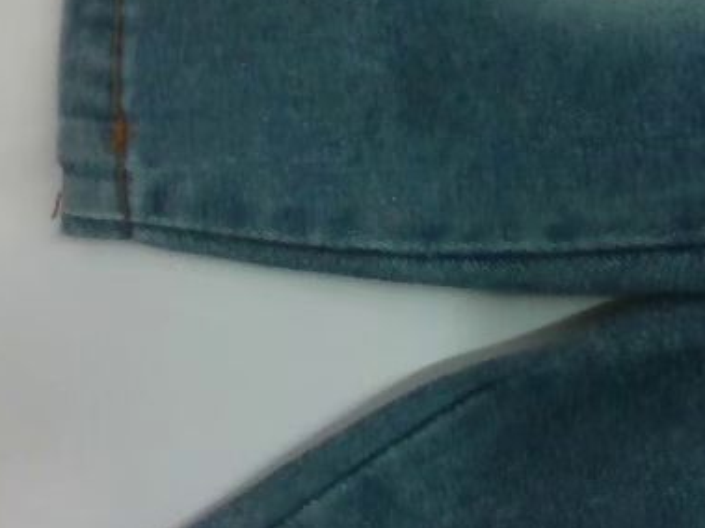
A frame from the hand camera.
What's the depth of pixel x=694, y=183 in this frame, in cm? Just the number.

22.8

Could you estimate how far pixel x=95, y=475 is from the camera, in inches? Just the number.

9.5

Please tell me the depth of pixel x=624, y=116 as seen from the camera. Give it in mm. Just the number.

238

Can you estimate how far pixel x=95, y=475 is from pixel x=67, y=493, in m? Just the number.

0.007

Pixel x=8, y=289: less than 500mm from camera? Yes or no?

yes

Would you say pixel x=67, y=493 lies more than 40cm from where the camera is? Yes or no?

no

